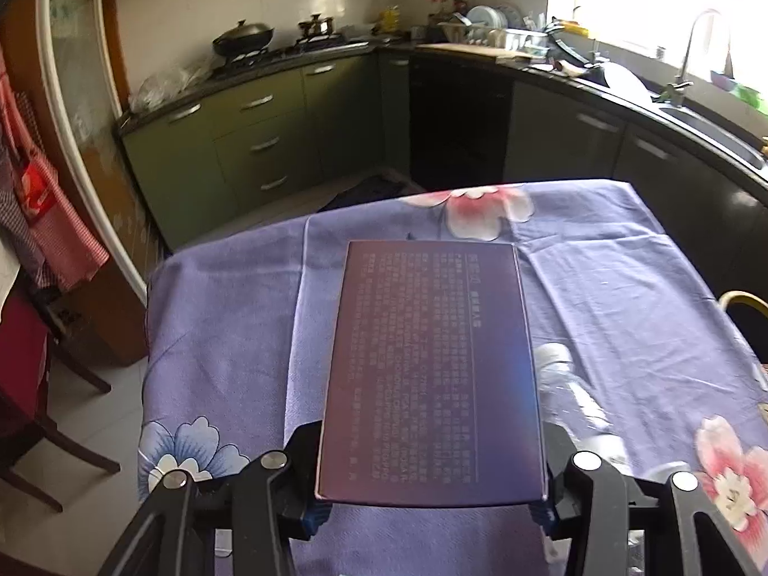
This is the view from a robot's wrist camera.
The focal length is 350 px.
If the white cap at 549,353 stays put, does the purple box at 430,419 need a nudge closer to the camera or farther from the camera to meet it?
Farther
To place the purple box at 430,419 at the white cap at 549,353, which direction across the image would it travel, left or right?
Right
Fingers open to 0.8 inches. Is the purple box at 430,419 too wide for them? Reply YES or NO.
YES
